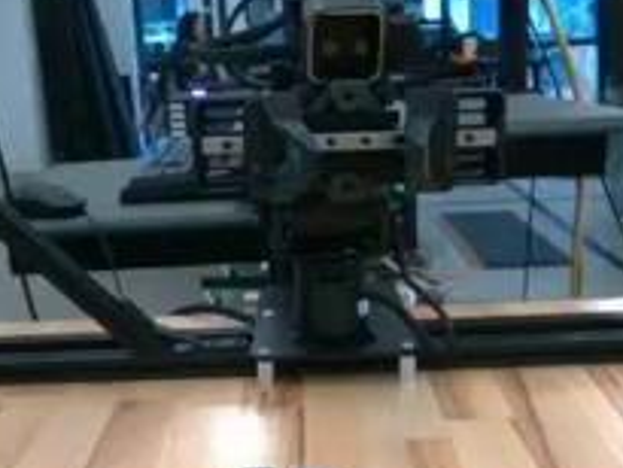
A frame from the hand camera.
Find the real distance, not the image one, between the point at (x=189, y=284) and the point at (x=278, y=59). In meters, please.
0.543 meters
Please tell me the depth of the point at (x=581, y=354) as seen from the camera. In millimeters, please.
767 millimeters
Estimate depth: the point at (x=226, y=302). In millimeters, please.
917 millimeters
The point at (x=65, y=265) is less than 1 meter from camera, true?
yes
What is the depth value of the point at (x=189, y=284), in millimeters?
1137 millimeters
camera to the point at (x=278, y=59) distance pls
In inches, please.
24.9 inches
